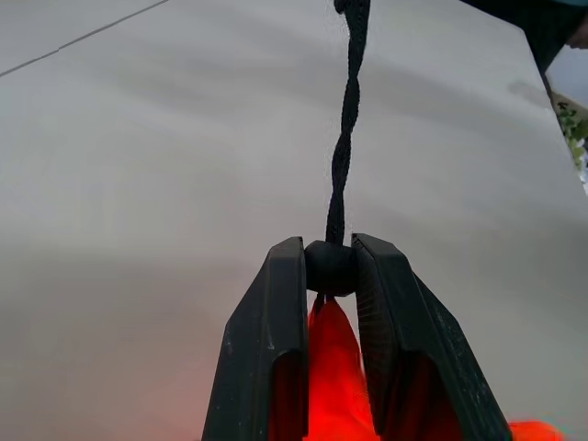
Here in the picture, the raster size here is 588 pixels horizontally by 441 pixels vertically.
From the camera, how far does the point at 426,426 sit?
0.062m

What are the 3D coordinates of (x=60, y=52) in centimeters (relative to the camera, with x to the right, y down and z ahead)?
(-14.9, -10.8, 22.7)

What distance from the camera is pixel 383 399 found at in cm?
6.7

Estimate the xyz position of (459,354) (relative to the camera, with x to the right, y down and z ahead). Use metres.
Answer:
(0.029, 0.023, 0.062)

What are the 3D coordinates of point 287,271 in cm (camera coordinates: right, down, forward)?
(-0.1, 1.0, 7.7)

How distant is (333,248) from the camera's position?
0.095 meters

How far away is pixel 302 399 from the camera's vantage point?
6.2 centimetres

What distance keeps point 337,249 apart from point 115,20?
0.278 meters

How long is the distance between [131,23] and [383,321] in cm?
30.2

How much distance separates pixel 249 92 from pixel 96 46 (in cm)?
10.7

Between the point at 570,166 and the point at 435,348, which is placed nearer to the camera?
the point at 435,348

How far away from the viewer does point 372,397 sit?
7.4cm

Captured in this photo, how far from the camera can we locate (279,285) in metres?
0.073

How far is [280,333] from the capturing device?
2.49 inches

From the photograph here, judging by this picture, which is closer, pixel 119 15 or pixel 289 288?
pixel 289 288

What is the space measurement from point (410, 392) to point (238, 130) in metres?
0.193

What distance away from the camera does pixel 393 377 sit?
6.3cm

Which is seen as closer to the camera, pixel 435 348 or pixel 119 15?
pixel 435 348

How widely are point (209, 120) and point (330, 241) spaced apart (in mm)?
155

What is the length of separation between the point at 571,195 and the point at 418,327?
0.323 metres

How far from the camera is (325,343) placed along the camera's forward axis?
9.4cm
